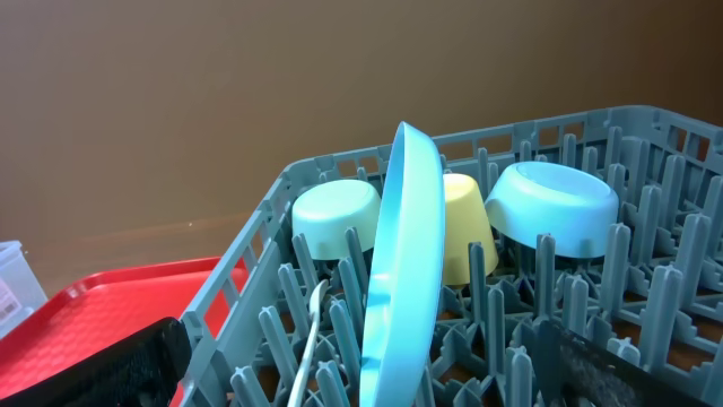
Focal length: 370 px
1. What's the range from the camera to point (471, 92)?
About 56 cm
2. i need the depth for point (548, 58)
About 53 cm
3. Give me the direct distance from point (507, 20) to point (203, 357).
About 55 cm
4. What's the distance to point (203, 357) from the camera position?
About 27 cm
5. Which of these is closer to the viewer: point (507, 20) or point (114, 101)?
Point (507, 20)
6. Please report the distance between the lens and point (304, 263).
About 36 cm
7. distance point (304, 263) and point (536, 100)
About 44 cm
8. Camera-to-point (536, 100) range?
About 56 cm
